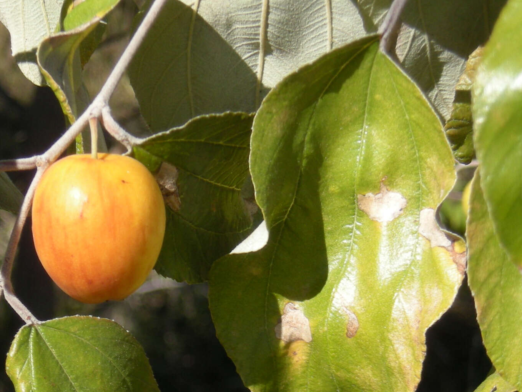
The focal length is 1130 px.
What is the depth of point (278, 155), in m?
0.170
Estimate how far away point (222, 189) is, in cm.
18.7
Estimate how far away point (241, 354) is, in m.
0.182
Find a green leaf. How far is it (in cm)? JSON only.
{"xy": [341, 249], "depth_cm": 17.6}
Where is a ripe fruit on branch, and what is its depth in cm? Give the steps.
Position in the image: (98, 225)
Opposite edges: (97, 155), (98, 301)
Apparent span = √((98 − 97)² + (301 − 155)²) = 146 px
True span ≈ 2.2 cm
Distance from the camera = focal length × true span / apparent span = 1130 × 2.2 / 146 = 17.0 cm
